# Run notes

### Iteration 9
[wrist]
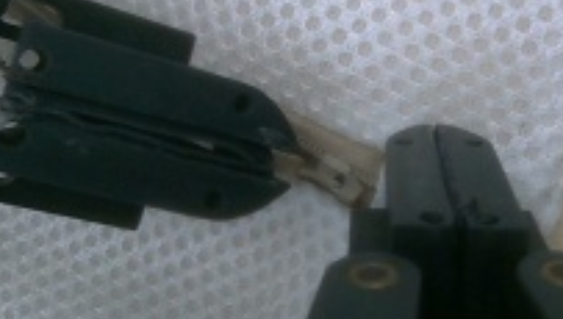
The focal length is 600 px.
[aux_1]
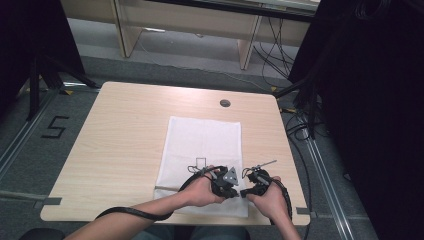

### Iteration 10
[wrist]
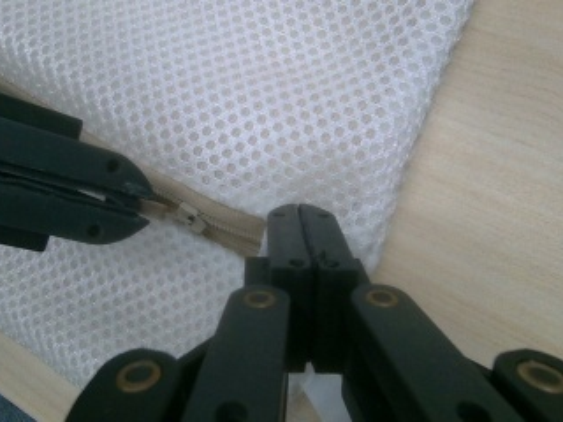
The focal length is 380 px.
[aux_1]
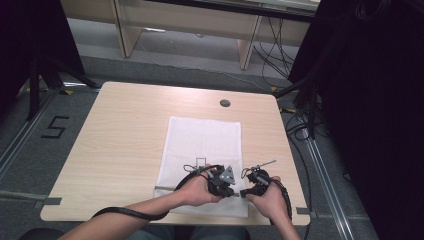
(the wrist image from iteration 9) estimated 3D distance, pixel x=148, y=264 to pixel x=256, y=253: 0.9 in.
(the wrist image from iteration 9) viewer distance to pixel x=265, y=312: 4.5 in.
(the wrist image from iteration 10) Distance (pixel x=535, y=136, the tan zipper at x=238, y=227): 3.3 in.
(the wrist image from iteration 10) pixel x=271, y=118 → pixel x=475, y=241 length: 2.5 in.
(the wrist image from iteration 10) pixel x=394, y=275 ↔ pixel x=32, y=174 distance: 3.9 in.
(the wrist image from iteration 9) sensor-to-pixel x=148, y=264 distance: 4.8 in.
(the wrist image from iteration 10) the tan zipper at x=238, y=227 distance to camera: 4.4 in.
